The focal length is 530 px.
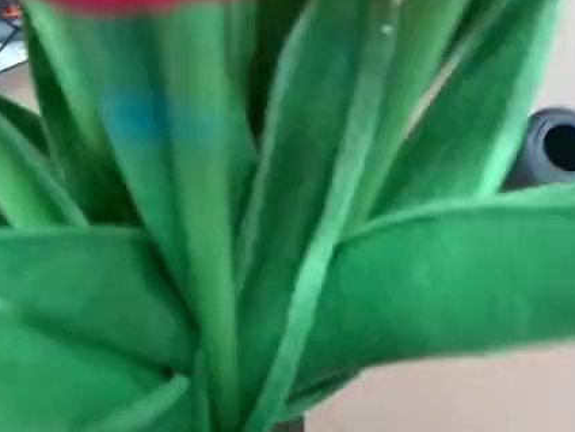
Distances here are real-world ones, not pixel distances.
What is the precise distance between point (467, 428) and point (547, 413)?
111mm

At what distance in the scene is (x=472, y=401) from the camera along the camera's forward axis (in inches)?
25.68

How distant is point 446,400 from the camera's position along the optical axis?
2.125ft

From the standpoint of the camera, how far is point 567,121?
54.6 centimetres

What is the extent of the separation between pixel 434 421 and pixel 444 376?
0.06 metres

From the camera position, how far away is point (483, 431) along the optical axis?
2.115 feet

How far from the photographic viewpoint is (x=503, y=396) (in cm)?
66.0

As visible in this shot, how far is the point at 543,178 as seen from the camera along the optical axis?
52.9 cm

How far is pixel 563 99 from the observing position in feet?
2.51

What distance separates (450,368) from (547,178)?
0.885ft

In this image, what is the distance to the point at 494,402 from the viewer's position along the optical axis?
0.66 metres

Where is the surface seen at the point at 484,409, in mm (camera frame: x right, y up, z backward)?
(251, -245, -652)

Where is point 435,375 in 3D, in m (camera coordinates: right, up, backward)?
(0.188, -0.202, -0.653)

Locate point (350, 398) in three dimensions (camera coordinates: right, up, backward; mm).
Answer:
(78, -225, -631)

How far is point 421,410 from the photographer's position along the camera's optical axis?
64.0 centimetres
